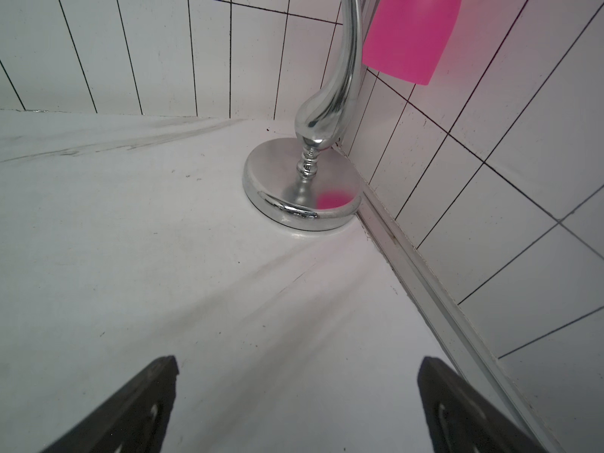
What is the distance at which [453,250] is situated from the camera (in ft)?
0.981

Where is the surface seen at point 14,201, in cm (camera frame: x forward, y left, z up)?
(22.7, 26.2, 2.2)

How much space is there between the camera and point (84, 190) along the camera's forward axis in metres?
0.250

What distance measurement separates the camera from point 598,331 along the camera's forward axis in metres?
0.194

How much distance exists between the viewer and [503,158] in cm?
24.4

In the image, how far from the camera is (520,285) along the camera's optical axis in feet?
0.785

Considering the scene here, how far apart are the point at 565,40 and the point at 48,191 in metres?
0.460

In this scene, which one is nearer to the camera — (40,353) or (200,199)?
(40,353)

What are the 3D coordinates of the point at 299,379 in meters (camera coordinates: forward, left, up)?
(0.177, 0.002, -0.100)

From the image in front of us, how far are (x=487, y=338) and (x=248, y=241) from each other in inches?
10.55

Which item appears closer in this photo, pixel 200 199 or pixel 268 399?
pixel 268 399

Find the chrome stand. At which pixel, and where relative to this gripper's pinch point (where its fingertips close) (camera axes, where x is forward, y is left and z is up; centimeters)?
(299, 196), offset (18.4, 0.3, 8.1)

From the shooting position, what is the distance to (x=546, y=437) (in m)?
0.210

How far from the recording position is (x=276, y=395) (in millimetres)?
168

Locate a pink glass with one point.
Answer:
(408, 39)

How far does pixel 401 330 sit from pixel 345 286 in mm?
58

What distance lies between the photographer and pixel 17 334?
6.31 inches

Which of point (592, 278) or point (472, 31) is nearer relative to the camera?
point (592, 278)

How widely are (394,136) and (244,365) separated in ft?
1.115
